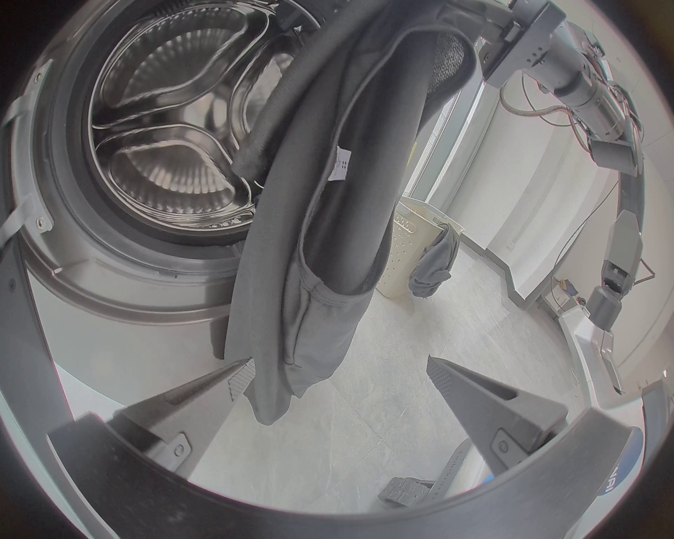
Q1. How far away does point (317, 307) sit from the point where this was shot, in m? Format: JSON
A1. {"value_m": 0.138}

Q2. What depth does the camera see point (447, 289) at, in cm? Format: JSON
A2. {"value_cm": 97.3}

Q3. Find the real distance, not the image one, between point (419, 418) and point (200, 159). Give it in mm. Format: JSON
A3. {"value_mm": 834}

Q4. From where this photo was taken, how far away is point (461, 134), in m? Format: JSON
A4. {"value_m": 1.283}

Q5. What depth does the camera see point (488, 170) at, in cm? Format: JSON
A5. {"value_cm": 148.6}

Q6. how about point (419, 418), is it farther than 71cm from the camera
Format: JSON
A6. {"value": false}

